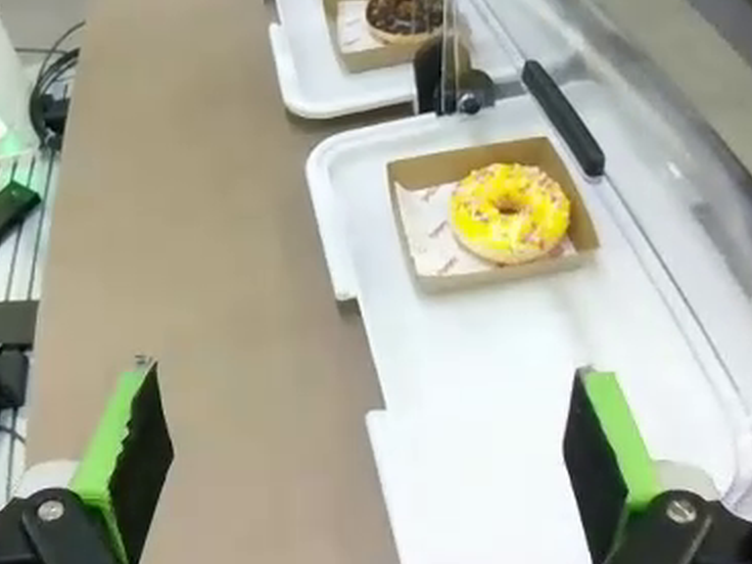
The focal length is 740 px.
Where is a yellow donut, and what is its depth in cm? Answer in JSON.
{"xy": [507, 209], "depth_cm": 57.4}
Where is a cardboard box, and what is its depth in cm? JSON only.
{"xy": [417, 174], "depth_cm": 62.2}
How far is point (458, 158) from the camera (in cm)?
61.9
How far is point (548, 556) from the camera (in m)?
0.391
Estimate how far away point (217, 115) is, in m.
0.760
